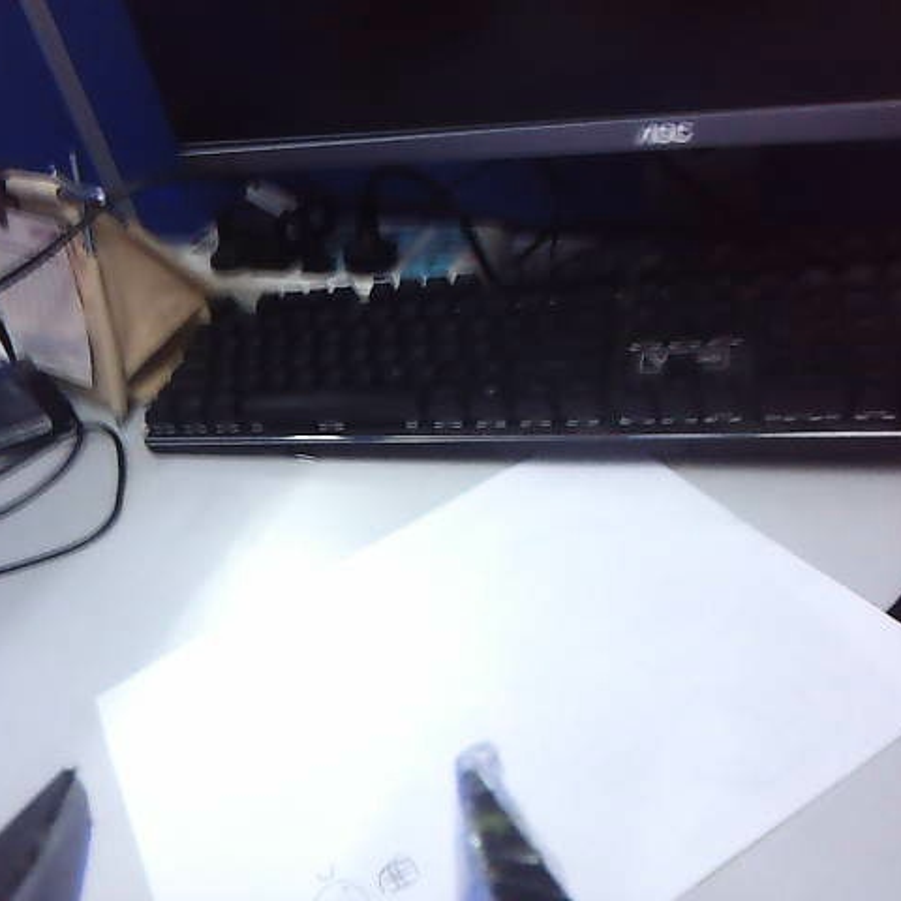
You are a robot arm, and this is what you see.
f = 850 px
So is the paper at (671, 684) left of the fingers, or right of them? right
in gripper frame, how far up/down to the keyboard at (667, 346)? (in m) 0.097 m down
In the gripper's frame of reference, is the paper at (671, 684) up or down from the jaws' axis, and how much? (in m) 0.170 m down
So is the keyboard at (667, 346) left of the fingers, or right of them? right
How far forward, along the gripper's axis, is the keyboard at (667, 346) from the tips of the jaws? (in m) approx. 0.330 m
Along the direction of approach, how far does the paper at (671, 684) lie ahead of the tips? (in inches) approx. 6.9 in
